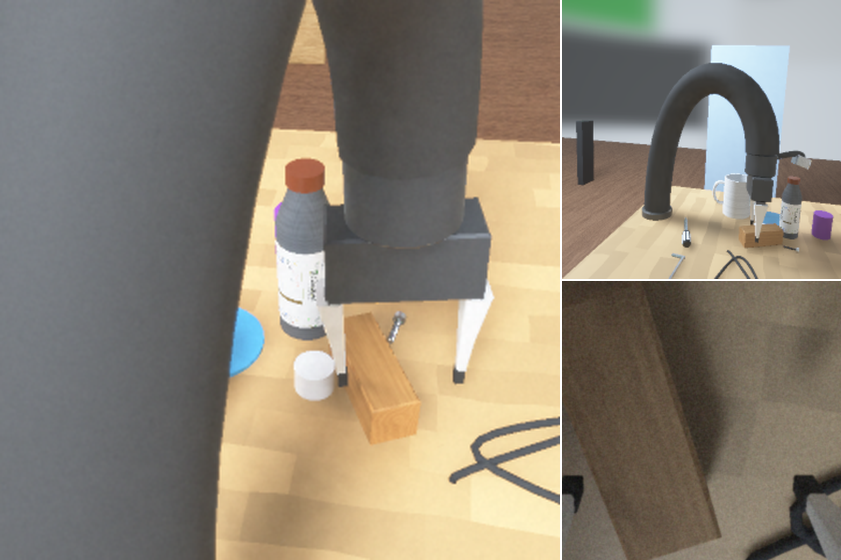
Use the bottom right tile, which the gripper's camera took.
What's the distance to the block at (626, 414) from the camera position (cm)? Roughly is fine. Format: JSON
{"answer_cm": 17}
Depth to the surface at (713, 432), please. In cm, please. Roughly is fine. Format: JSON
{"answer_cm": 22}
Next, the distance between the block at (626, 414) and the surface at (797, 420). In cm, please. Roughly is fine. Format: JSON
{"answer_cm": 8}
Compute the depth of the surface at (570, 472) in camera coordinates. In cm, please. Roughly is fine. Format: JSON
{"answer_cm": 22}
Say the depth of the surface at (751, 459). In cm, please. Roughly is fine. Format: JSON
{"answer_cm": 23}
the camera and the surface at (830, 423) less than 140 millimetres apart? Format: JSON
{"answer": false}
